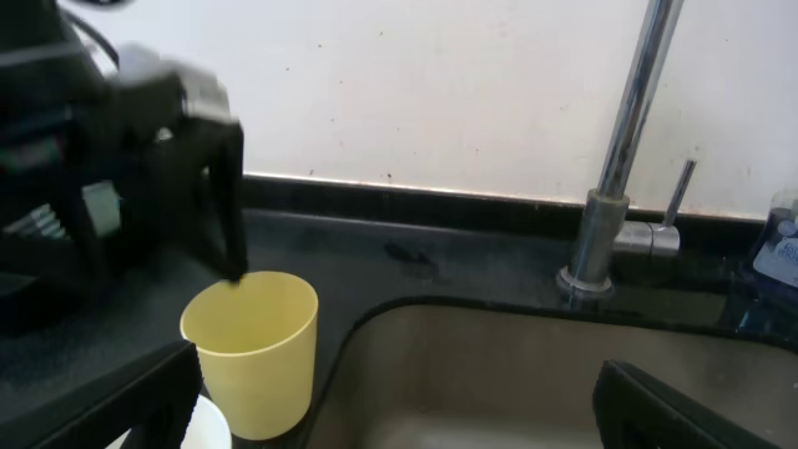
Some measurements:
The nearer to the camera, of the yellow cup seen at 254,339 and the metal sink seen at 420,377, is the yellow cup.
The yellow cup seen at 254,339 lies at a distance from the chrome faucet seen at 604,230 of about 12.3 in.
